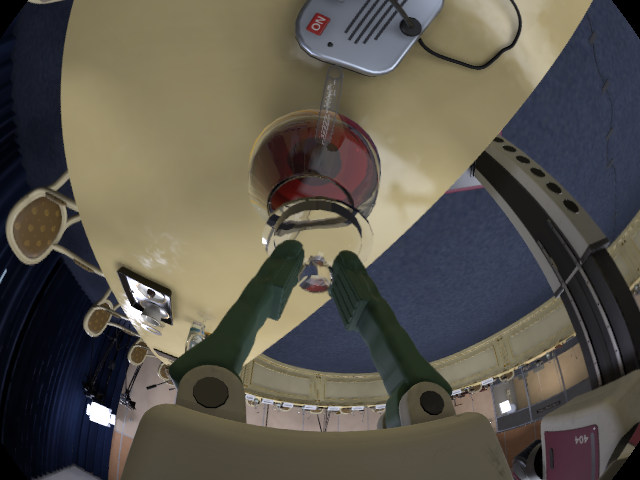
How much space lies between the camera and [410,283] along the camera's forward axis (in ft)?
5.92

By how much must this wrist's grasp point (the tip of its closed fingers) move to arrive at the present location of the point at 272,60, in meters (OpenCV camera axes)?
(-0.052, -0.220, 0.064)

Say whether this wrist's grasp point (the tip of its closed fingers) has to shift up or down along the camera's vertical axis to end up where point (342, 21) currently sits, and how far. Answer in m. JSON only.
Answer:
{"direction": "up", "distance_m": 0.225}

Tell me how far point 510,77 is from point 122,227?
2.547 feet

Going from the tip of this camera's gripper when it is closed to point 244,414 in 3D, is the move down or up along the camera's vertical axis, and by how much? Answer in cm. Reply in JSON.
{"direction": "down", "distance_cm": 2.6}

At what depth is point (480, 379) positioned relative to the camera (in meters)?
2.82

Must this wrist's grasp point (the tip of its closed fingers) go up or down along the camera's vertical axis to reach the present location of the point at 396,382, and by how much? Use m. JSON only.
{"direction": "down", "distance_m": 0.037}

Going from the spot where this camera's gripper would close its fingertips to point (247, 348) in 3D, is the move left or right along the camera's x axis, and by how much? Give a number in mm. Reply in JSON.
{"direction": "left", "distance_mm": 23}

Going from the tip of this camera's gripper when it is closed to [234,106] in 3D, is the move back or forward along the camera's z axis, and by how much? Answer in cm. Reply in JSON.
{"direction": "forward", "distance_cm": 10.3}

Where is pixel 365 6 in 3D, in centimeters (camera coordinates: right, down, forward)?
(4.3, -22.2, 13.1)

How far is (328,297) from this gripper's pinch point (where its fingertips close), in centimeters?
42.2

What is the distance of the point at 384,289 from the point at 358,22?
191.0 centimetres

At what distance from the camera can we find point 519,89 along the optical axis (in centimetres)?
17.8

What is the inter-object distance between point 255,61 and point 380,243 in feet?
1.14

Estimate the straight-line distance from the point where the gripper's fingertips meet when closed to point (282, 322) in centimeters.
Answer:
58.2

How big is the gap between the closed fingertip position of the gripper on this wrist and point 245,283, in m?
0.42

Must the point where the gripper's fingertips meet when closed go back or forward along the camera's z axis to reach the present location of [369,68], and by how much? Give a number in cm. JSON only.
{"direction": "forward", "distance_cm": 4.6}

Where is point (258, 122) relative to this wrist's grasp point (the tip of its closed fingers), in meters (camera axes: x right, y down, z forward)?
(-0.076, -0.165, 0.121)

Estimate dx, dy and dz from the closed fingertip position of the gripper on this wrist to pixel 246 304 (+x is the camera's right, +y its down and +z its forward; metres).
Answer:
(-0.025, 0.008, -0.054)

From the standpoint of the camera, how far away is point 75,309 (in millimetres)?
2386
